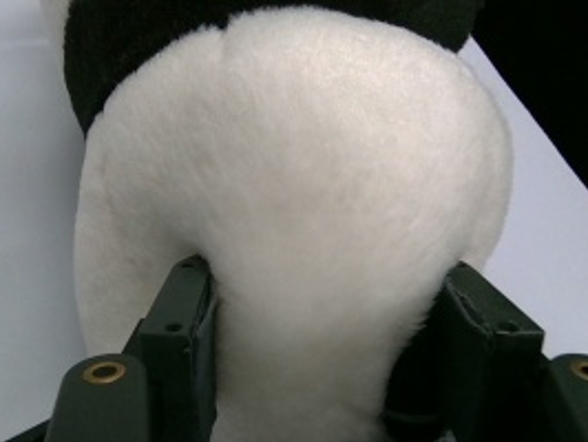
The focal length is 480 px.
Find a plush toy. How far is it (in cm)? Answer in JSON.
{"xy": [297, 155], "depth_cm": 8.7}
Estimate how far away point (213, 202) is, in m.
0.093
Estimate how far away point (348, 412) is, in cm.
9.9
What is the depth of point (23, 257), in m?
0.173
